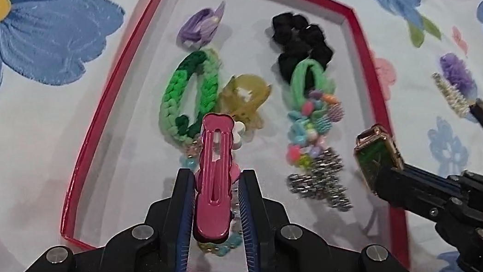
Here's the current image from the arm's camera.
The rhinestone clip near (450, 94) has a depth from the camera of 32.9 centimetres.
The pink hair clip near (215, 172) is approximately 1.5 centimetres in width.
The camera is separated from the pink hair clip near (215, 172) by 12.0 centimetres.
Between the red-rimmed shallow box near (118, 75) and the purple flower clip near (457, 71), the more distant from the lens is the purple flower clip.
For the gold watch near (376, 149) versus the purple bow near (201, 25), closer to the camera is the gold watch.
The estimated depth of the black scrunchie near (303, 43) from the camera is 24.0 centimetres.
